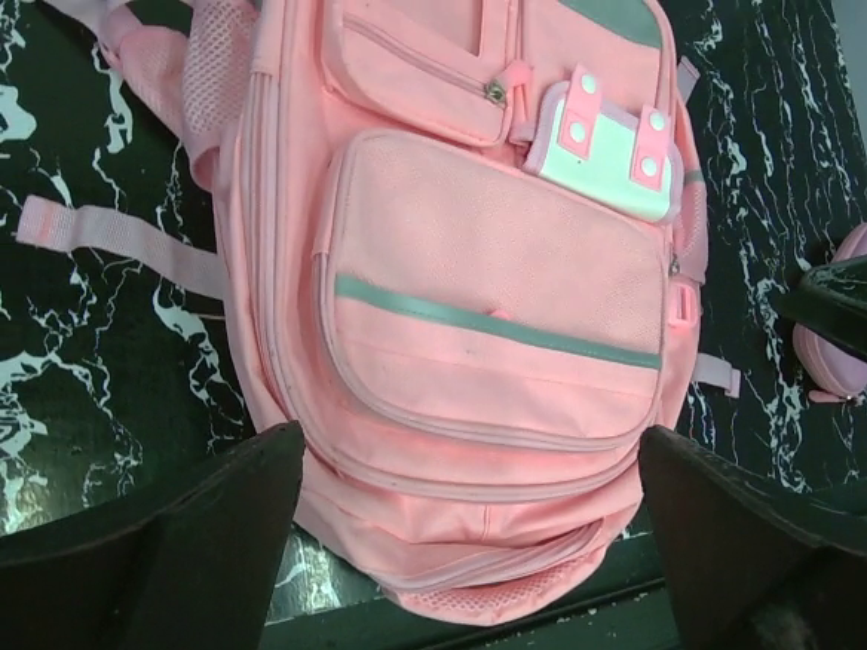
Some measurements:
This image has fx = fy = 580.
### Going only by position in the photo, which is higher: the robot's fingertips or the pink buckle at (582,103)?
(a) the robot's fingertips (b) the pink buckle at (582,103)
b

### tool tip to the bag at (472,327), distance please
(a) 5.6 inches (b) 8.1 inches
a

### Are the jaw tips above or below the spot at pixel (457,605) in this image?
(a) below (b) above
b

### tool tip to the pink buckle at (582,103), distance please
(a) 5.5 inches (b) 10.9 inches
b

